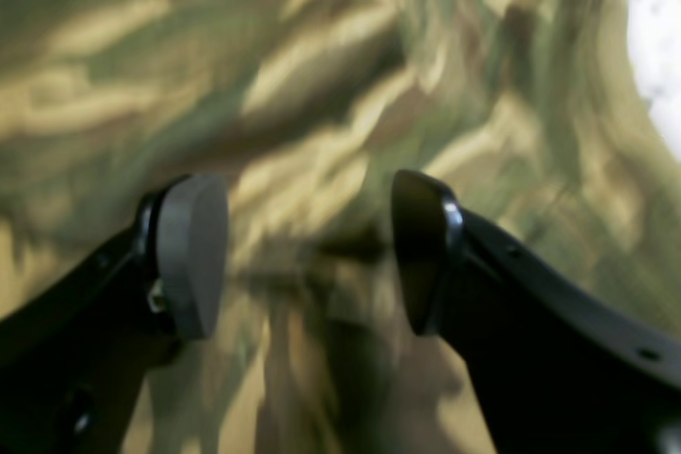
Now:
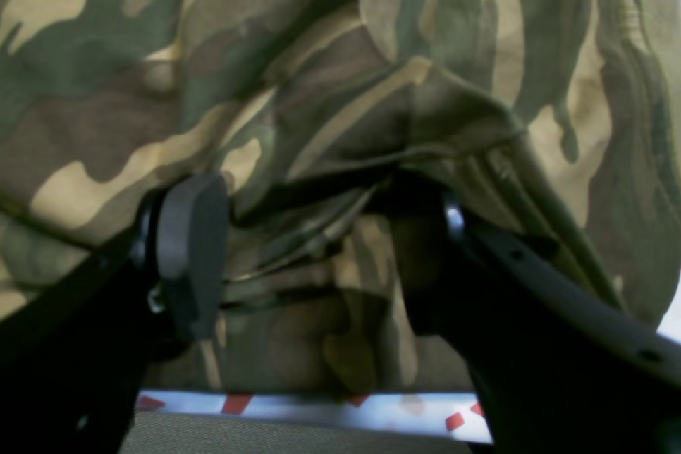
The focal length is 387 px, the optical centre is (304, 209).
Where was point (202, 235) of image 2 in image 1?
on the gripper
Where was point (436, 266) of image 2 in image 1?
on the gripper
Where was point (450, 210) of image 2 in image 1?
on the gripper
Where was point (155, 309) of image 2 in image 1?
on the gripper
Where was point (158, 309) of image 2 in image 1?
on the gripper
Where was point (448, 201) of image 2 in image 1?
on the gripper
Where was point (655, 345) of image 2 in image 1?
on the gripper
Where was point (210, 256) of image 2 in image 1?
on the gripper
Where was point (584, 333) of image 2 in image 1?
on the gripper
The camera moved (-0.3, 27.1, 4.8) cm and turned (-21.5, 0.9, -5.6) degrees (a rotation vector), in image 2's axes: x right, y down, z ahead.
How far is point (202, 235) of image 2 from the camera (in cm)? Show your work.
Match in image 1: it moves with the camera, so can't triangulate
Depth ≈ 8.8 cm
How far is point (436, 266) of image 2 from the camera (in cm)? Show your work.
Match in image 1: it moves with the camera, so can't triangulate
Depth ≈ 8.6 cm
